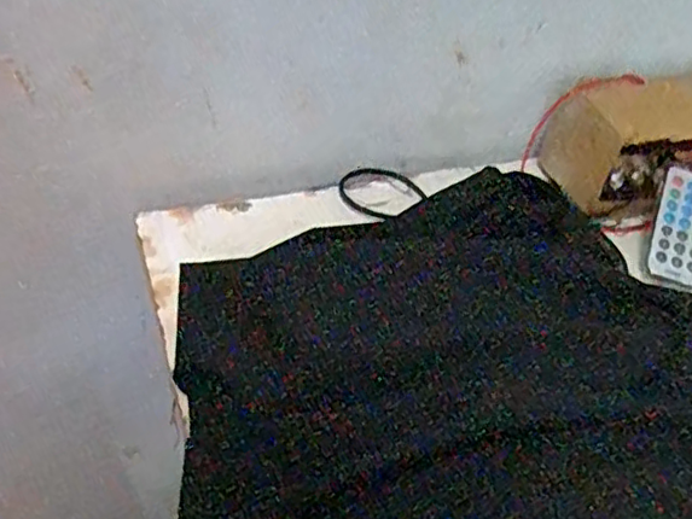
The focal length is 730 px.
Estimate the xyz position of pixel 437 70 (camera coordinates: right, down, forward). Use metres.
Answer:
(0.063, -0.128, 0.494)

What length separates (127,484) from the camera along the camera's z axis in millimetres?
684

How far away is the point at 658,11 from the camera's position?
535 millimetres

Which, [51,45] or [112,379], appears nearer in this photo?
[51,45]

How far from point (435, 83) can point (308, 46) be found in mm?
96

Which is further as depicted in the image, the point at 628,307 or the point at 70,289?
the point at 70,289

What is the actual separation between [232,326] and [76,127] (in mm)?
168

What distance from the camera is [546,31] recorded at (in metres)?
0.511

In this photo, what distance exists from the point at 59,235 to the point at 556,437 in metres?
0.336

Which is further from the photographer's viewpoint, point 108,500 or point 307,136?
point 108,500

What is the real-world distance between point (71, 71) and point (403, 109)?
0.692 ft

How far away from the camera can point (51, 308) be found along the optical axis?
545 mm

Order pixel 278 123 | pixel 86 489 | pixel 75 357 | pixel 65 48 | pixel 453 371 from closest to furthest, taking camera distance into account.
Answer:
pixel 453 371
pixel 65 48
pixel 278 123
pixel 75 357
pixel 86 489

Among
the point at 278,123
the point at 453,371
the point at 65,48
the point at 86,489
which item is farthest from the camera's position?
the point at 86,489

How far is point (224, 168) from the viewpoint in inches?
19.57

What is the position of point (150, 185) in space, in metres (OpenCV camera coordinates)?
(-0.127, -0.049, 0.488)

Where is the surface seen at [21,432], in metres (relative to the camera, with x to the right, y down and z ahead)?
(-0.265, 0.142, 0.622)

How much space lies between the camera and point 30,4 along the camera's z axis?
0.365 metres

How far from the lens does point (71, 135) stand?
0.449m

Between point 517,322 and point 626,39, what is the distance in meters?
0.287

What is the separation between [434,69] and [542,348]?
8.50 inches

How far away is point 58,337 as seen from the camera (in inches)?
22.45

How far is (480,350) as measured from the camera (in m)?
0.372
